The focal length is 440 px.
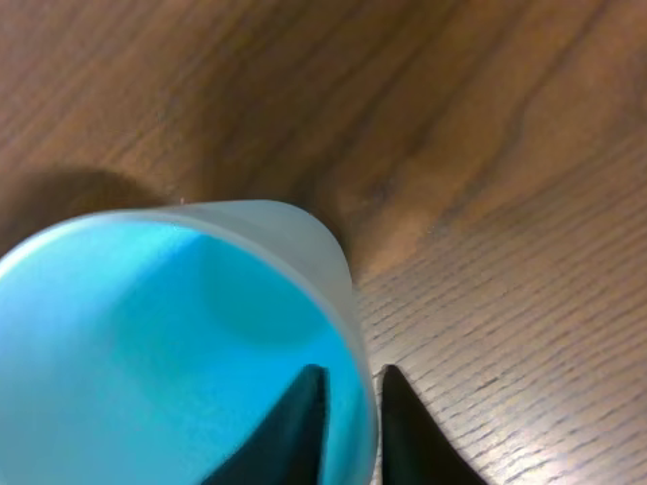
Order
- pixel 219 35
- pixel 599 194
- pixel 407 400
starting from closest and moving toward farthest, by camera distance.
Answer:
1. pixel 407 400
2. pixel 599 194
3. pixel 219 35

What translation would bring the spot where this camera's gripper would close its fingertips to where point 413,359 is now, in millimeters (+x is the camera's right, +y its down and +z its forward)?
(27, 7, 60)

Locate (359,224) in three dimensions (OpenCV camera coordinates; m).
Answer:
(0.013, -0.006, 0.153)

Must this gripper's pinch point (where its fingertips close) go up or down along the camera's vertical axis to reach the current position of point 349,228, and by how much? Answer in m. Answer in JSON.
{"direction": "up", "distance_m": 0.039}

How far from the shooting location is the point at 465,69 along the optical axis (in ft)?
0.452

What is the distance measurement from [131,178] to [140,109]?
0.026 m

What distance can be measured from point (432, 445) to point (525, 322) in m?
0.097

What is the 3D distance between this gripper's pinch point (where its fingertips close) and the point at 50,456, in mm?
65

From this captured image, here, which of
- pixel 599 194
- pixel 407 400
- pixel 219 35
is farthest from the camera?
pixel 219 35

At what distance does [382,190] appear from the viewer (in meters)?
0.149

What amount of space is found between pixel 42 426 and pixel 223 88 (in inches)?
4.52

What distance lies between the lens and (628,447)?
5.59 inches

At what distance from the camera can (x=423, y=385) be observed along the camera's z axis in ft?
0.511

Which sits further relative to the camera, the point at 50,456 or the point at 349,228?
the point at 349,228

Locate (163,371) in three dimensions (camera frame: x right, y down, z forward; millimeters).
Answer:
(-47, 38, 132)

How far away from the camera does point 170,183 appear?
6.58 inches

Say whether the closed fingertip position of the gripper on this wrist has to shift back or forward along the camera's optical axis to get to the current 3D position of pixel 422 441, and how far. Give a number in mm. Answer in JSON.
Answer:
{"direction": "back", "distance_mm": 31}

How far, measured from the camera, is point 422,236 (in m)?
0.148

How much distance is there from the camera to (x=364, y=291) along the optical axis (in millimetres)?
155

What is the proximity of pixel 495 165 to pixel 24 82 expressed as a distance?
7.08 inches

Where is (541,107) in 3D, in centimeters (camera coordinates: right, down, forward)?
(6.9, -4.3, 13.4)

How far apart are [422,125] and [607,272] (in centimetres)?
7.7

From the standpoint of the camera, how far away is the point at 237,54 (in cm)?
15.4

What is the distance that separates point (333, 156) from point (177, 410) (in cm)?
9.3

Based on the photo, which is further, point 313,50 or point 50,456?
point 313,50

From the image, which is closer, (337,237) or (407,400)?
(407,400)

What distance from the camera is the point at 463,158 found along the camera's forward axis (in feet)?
0.465
